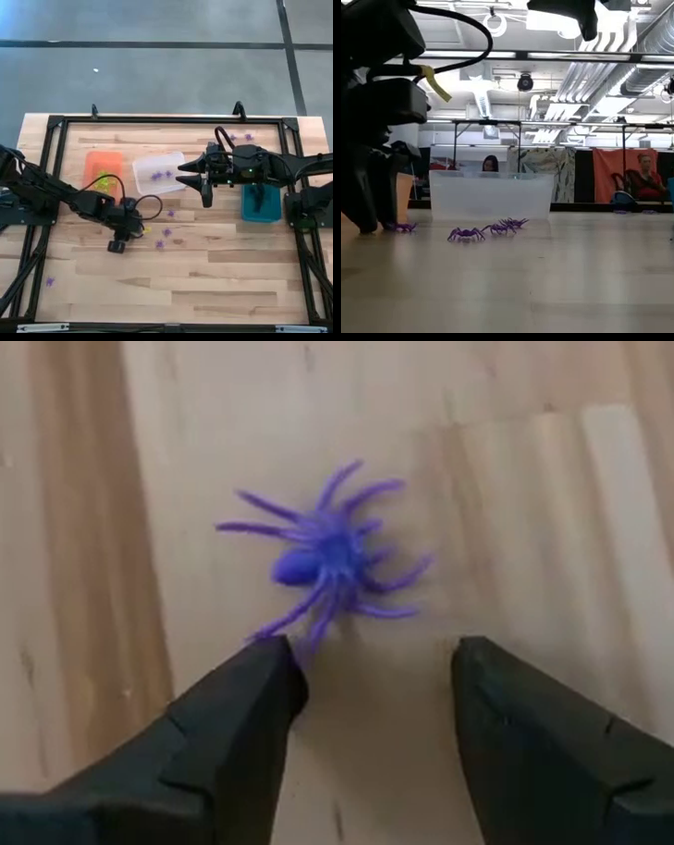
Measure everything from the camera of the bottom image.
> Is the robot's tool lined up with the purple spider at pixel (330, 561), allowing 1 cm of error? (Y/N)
N
